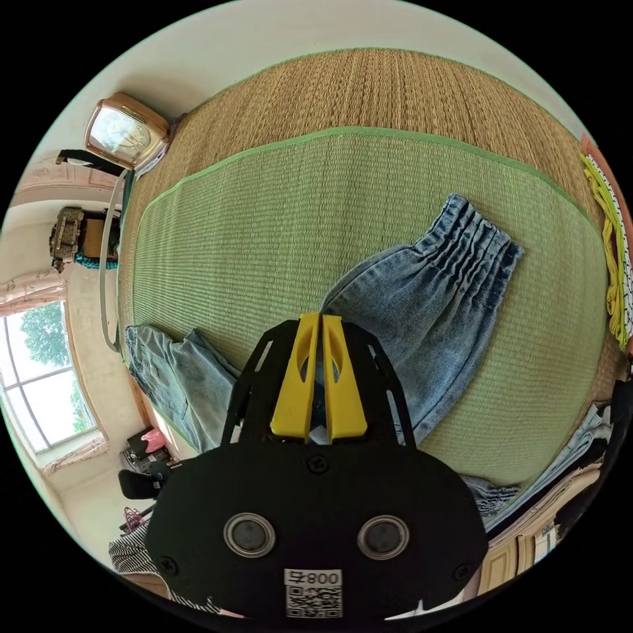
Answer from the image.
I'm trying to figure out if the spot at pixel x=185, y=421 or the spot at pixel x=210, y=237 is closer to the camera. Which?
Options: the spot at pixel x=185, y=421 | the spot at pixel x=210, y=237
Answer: the spot at pixel x=210, y=237
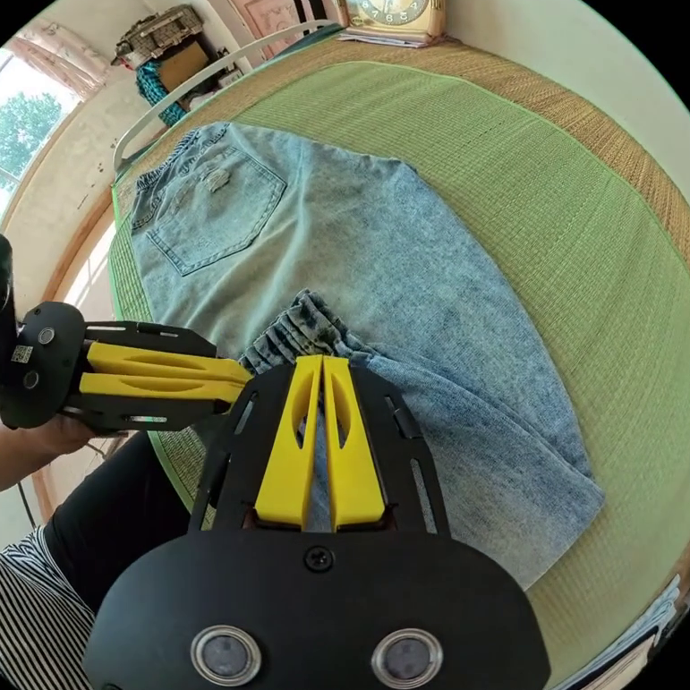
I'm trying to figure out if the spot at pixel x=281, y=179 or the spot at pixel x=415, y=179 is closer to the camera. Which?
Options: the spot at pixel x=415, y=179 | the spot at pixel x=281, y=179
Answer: the spot at pixel x=415, y=179
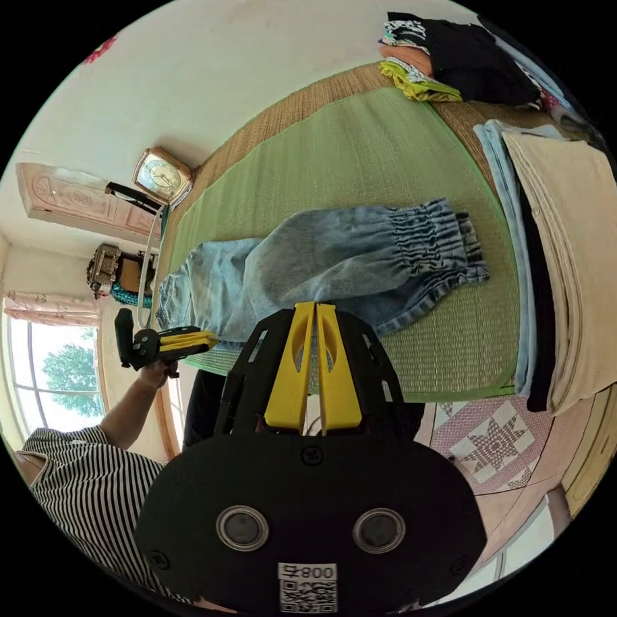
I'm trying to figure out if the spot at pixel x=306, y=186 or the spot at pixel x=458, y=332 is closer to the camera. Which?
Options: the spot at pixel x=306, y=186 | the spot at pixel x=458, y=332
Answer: the spot at pixel x=458, y=332
